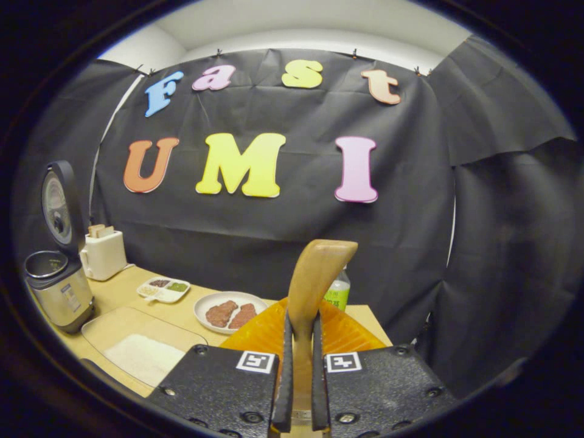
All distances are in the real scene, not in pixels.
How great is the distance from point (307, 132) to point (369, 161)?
0.973 feet

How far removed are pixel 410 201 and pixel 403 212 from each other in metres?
0.066

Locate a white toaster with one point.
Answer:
[104,252]

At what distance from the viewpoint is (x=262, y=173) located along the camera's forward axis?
0.755 metres

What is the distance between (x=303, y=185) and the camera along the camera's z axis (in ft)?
2.479

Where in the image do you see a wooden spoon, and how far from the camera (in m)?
(316, 274), 0.100 m

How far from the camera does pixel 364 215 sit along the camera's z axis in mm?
732

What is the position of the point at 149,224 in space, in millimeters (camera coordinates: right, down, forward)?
(-644, 22, 706)

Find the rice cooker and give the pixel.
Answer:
(58,292)

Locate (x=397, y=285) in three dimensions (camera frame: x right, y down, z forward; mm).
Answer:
(438, 315, 686)

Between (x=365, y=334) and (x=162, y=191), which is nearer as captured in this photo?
(x=365, y=334)

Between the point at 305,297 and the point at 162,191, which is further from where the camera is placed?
the point at 162,191

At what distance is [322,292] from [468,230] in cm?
82.8

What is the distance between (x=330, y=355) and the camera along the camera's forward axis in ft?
0.198

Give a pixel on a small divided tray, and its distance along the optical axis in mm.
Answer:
[163,289], 479 mm

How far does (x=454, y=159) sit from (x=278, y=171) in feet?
2.687

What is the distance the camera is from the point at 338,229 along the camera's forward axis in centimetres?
74.2

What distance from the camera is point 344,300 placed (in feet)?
1.280

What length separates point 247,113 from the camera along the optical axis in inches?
29.26

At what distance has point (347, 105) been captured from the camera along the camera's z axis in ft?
2.440
